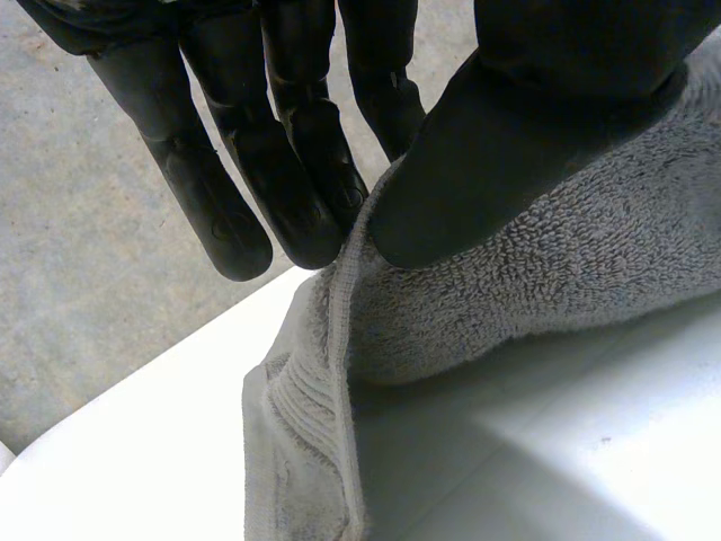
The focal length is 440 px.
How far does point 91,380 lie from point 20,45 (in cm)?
43.0

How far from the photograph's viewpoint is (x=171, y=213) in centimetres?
61.2

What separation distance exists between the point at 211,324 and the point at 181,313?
0.145ft

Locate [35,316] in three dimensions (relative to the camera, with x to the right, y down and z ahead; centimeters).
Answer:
(-42.3, 5.4, 56.8)

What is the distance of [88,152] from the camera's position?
1.865 feet

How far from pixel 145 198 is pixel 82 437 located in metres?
0.306

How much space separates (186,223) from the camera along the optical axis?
24.43 inches

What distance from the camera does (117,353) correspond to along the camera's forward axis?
607 mm

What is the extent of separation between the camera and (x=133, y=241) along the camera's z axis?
0.599 meters

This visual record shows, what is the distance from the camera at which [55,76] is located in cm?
54.7

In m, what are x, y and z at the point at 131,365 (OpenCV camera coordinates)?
(-0.322, 0.128, 0.614)

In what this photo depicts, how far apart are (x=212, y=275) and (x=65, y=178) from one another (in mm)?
220

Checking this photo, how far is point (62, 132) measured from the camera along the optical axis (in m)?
0.556

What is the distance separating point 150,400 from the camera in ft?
1.573

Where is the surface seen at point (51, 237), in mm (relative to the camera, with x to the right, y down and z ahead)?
(-400, -48, 565)

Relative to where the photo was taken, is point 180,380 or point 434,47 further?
point 434,47

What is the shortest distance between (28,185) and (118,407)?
0.302 m

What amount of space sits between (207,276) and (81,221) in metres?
0.174

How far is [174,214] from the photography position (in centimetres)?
61.3
